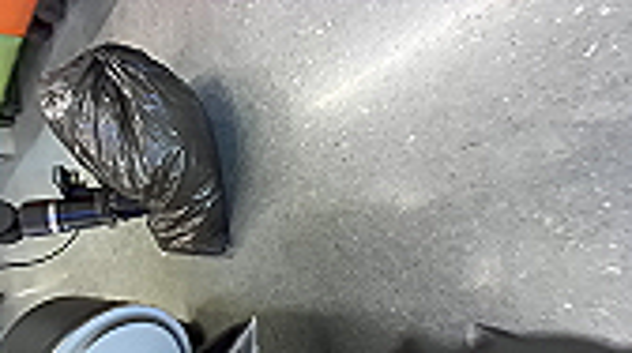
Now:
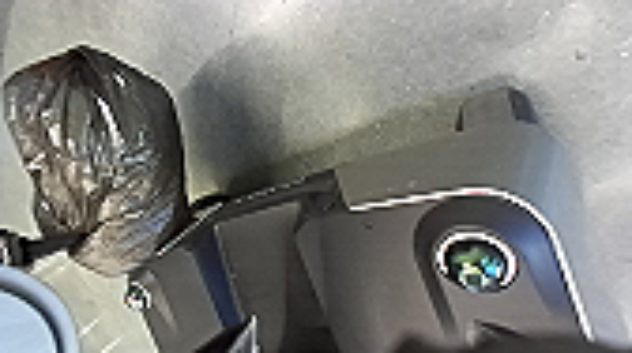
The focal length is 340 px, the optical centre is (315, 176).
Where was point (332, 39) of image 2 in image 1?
[324, 223]
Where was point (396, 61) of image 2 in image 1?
[385, 277]
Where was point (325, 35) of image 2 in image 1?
[318, 216]
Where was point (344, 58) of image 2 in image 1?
[332, 247]
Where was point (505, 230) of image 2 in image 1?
out of view
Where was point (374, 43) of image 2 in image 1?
[365, 246]
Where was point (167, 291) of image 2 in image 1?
out of view
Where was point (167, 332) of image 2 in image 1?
out of view
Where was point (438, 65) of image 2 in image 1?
[429, 303]
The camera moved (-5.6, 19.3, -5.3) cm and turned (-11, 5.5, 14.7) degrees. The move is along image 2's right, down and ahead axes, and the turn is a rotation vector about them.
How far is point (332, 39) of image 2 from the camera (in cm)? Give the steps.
In image 1: (324, 223)
Lens distortion: small
With the camera's turn undone = (324, 223) rotated by (11, -5.5, -14.7) degrees = (295, 158)
Shift in y = 158 - 39 = 119 px
Pixels from centre = 158 - 176 = -18 px
Depth = (focal length · move down - pixels from centre · move ahead) / shift = (340 · 19.3 - (-18) · (-5.3)) / 119 = (6562 - 95.4) / 119 = 6466.6 / 119 = 54.3 cm
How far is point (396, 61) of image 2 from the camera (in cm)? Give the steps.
In image 1: (385, 277)
Lens distortion: small
With the camera's turn undone = (385, 277) rotated by (11, -5.5, -14.7) degrees = (364, 193)
Shift in y = 193 - 61 = 132 px
Pixels from centre = 193 - 176 = 17 px
Depth = (focal length · move down - pixels from centre · move ahead) / shift = (340 · 19.3 - 17 · (-5.3)) / 132 = (6562 - (-90.1)) / 132 = 6652.1 / 132 = 50.4 cm
